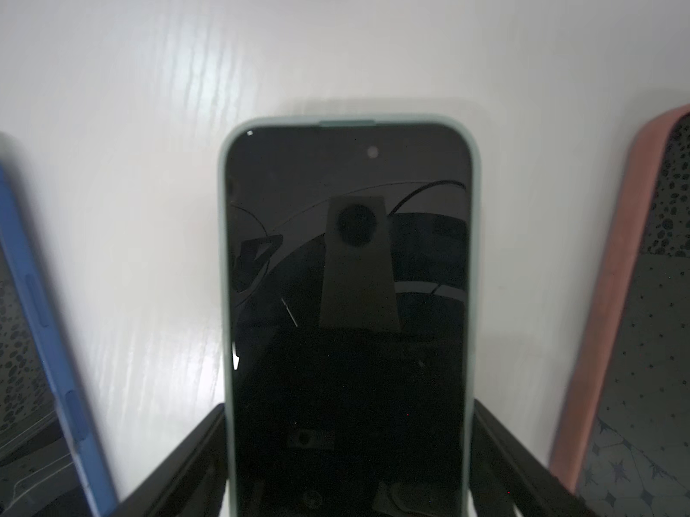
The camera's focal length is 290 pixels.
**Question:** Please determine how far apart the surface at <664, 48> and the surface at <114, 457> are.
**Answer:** 248 millimeters

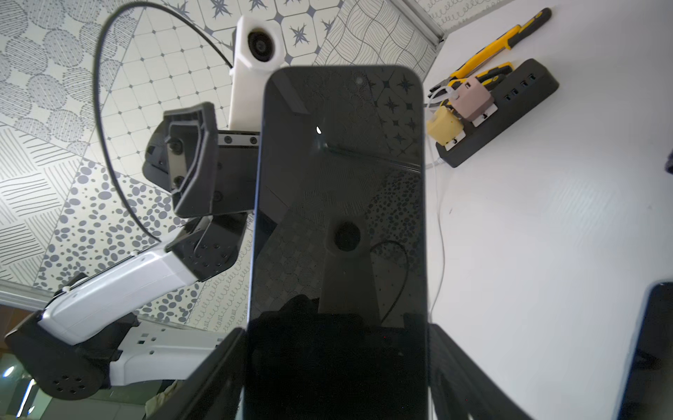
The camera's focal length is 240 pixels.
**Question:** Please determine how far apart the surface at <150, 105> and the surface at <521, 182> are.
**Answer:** 730 millimeters

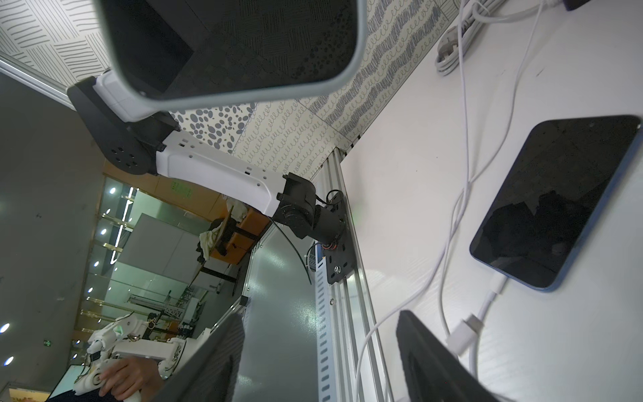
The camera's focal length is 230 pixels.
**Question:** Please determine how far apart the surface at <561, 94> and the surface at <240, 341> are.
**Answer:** 359 millimeters

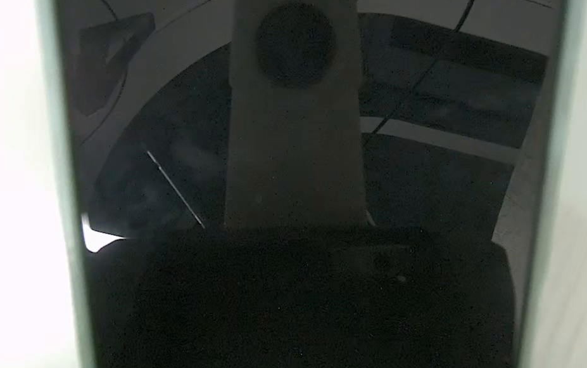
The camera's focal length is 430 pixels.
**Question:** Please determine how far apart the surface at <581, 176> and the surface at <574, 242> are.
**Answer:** 14 millimeters

